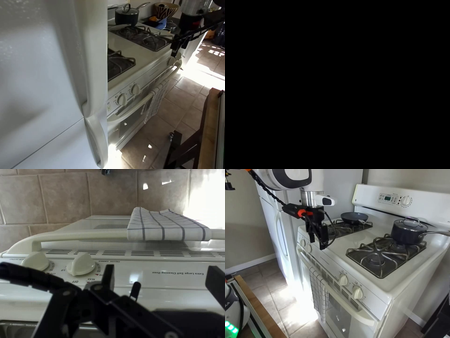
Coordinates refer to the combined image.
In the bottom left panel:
[request] how far between the towel at (166, 225) and the oven handle at (84, 234)
Report lengths in mm.
[reply] 174
[request] Is the spot at pixel (46, 313) or the oven handle at (84, 234) the nearer one?
[reply] spot at pixel (46, 313)
[request] How far from the camera would you say the towel at (166, 225) is? Report lengths in mm.
[reply] 358
[request] The spot at pixel (187, 264) is it farther from camera than the spot at pixel (183, 244)?
[reply] No
[request] Judging from the image, how far is the spot at pixel (183, 244) from the spot at pixel (201, 308)? Report lengths in mm.
[reply] 205
[request] The spot at pixel (161, 222) or the spot at pixel (18, 183): which one is nearer the camera?
[reply] spot at pixel (161, 222)
